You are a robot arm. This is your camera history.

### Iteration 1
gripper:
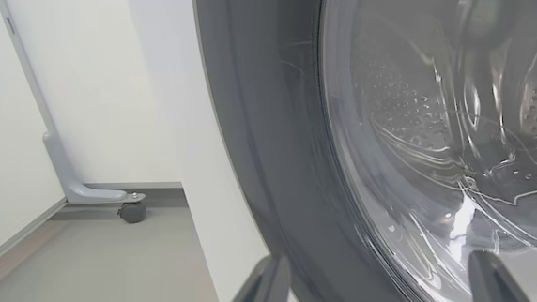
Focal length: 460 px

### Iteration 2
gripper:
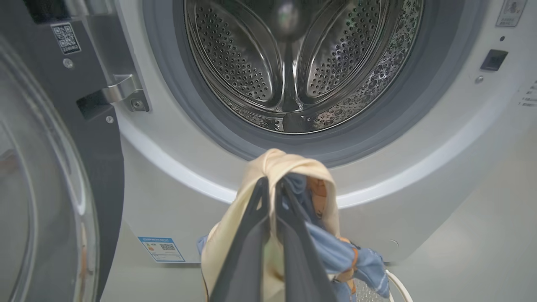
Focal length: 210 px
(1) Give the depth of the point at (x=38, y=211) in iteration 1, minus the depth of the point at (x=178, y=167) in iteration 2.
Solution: 80.8cm
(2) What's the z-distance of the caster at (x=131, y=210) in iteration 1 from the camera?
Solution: 105.0cm

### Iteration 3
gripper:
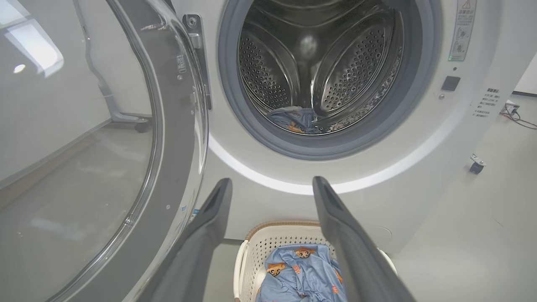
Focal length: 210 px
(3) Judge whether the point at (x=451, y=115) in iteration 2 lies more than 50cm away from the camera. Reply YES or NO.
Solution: NO
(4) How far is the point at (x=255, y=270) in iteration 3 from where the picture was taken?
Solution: 43.5cm
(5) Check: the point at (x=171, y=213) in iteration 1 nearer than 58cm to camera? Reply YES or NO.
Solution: NO
